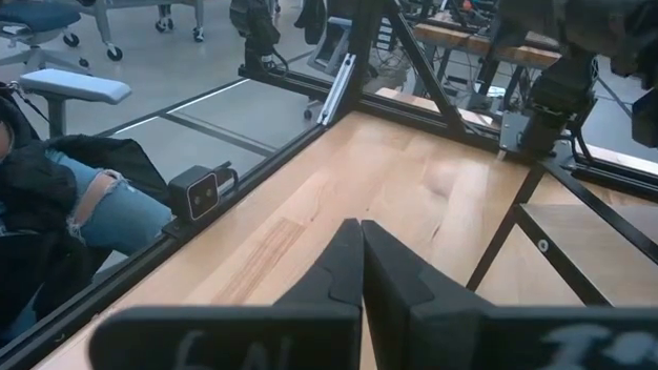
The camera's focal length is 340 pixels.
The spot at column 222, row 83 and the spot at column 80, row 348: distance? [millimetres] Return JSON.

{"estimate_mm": 3218}

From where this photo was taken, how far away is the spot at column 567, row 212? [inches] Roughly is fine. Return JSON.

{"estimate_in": 9}

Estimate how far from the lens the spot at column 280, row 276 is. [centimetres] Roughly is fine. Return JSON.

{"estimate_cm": 34}

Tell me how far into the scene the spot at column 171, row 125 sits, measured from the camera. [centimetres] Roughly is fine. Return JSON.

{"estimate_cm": 241}

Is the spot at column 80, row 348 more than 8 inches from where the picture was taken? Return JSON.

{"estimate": true}

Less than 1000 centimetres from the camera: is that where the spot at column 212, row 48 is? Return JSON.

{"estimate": true}

